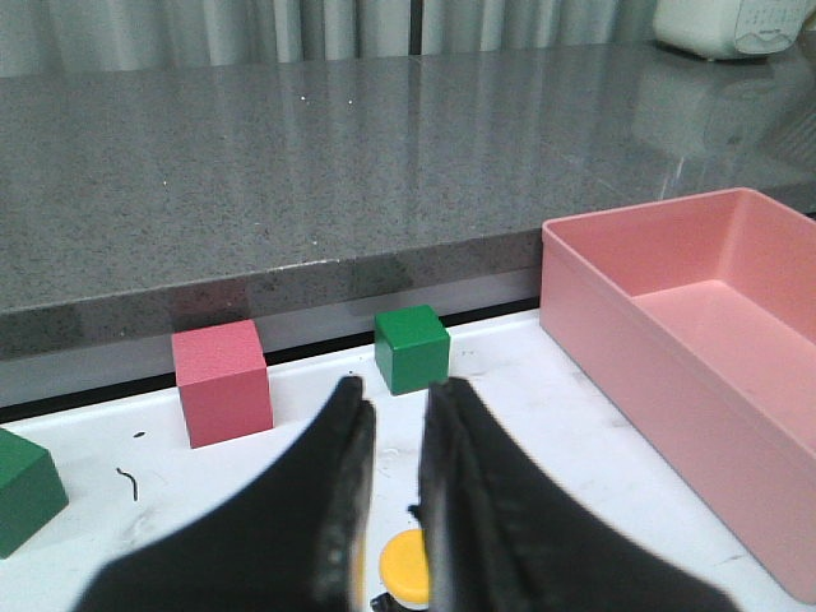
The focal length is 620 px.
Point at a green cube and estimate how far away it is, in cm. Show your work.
Pixel: (412, 341)
Opposite edges: (404, 308), (420, 388)
Size in pixels = √((420 - 404)² + (388 - 308)²) = 82 px
Actual size ≈ 6.6 cm
Depth = focal length × actual size / size in pixels = 620 × 6.6 / 82 = 49.9 cm
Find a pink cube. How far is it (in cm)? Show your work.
Pixel: (222, 381)
Opposite edges: (211, 327), (235, 438)
Size in pixels = √((235 - 211)² + (438 - 327)²) = 114 px
Actual size ≈ 8.3 cm
Depth = focal length × actual size / size in pixels = 620 × 8.3 / 114 = 45.1 cm
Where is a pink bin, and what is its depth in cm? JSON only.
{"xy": [681, 300], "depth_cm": 62.5}
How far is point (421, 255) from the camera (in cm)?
51.9
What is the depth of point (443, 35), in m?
1.096
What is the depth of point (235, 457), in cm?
44.5
